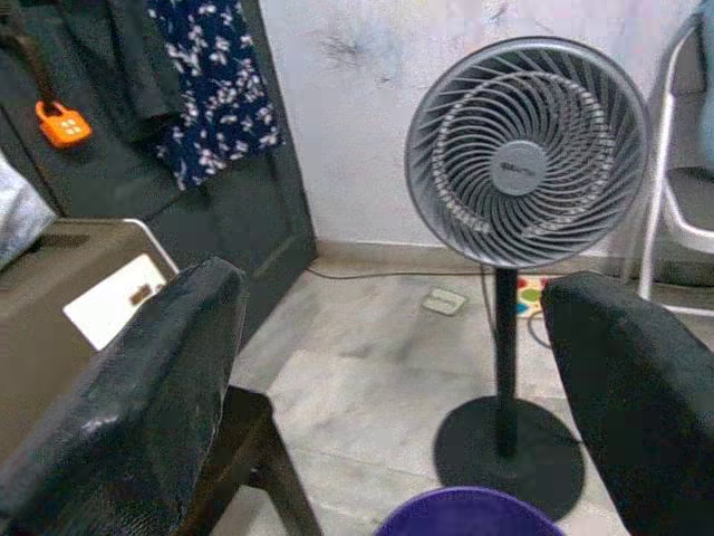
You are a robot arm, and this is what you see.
1. Let me know the depth of the spot at [31, 338].
A: 132 mm
B: 263 mm
C: 186 mm
D: 372 mm
D
2. Let me know the depth of the spot at [350, 386].
A: 2258 mm
B: 1146 mm
C: 4447 mm
D: 582 mm
B
3. Let me know the depth of the spot at [370, 395].
A: 2015 mm
B: 3650 mm
C: 1112 mm
C
4. Let me know the depth of the spot at [483, 513].
A: 300 mm
B: 597 mm
B
5. Let me know the depth of the spot at [501, 510].
A: 584 mm
B: 930 mm
A
6. Let me know the depth of the spot at [616, 34].
A: 1047 mm
B: 2095 mm
A
7. depth of the spot at [543, 135]
A: 1024 mm
B: 502 mm
B
8. How much is the distance from the spot at [616, 34] to the spot at [31, 338]?
A: 1246 mm
B: 736 mm
A
